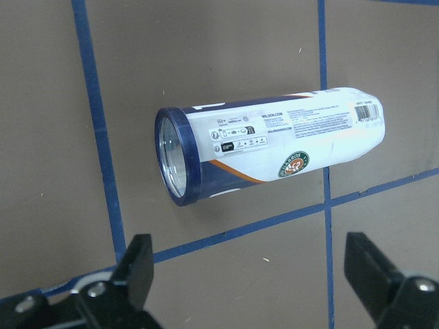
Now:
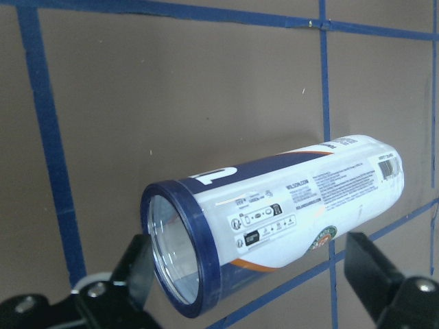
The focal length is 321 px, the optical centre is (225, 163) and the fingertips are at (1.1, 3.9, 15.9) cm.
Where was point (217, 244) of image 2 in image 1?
[198, 146]
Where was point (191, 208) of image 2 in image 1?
[180, 120]
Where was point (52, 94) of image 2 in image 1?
[91, 45]
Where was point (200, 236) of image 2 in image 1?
[186, 138]
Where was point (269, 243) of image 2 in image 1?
[242, 154]
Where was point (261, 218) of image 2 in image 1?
[236, 134]
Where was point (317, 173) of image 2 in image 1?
[292, 109]
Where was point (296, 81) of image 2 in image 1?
[293, 41]
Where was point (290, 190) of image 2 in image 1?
[264, 118]
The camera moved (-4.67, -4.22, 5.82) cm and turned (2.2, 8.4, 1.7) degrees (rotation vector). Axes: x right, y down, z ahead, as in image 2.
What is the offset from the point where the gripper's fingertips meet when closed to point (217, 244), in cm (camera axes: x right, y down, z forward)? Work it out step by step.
In image 1: (198, 146)
Lens distortion: small
Without the rotation = (198, 146) rotated by (-2.2, -8.4, -1.7) degrees = (149, 160)
Parallax in y = 160 - 244 = -84 px
Pixels from centre = 160 - 163 = -3 px
Depth = (focal length * move down - pixels from centre * move ahead) / parallax = (321 * (-4.22) - (-3) * 5.82) / (-84) = (-1354.62 - (-17.46)) / (-84) = -1337.16 / (-84) = 15.9 cm
Right of the camera = (x - centre x) * depth / focal length = (217 - 225) * 15.9 / 321 = -0.4 cm
Down from the camera = (y - centre y) * depth / focal length = (244 - 163) * 15.9 / 321 = 4.0 cm
From the fingertips = (right, down, depth) - fingertips = (-0.4, 4.0, 15.9) - (1.1, 3.9, 15.9) = (-1.5, 0.1, 0.0) cm
Would the fingertips close on that exact spot? yes
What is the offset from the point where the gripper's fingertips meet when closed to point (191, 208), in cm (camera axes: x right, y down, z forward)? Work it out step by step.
In image 1: (180, 120)
Lens distortion: small
Without the rotation = (180, 120) rotated by (-2.2, -8.4, -1.7) degrees = (130, 133)
Parallax in y = 133 - 208 = -75 px
Pixels from centre = 133 - 163 = -30 px
Depth = (focal length * move down - pixels from centre * move ahead) / parallax = (321 * (-4.22) - (-30) * 5.82) / (-75) = (-1354.62 - (-174.6)) / (-75) = -1180.02 / (-75) = 15.7 cm
Right of the camera = (x - centre x) * depth / focal length = (191 - 225) * 15.7 / 321 = -1.7 cm
Down from the camera = (y - centre y) * depth / focal length = (208 - 163) * 15.7 / 321 = 2.2 cm
From the fingertips = (right, down, depth) - fingertips = (-1.7, 2.2, 15.7) - (1.1, 3.9, 15.9) = (-2.8, -1.7, -0.2) cm
Would the fingertips close on that exact spot? maybe
